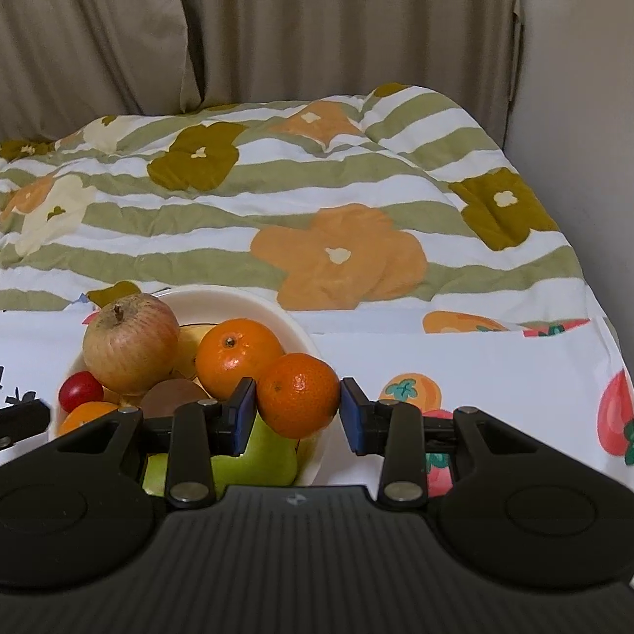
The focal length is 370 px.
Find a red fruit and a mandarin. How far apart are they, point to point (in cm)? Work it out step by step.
Red fruit: at (82, 388), depth: about 22.0 cm
Mandarin: at (298, 392), depth: about 12.6 cm
Gap in the image plane: about 15.4 cm
Depth gap = 22.0 - 12.6 = 9.4 cm
Straight-line distance = sqrt(gap in the image plane^2 + depth gap^2) = sqrt(15.4^2 + 9.4^2) = 18.0 cm
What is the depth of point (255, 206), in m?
0.69
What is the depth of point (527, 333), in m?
0.27
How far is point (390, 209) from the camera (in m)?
0.62
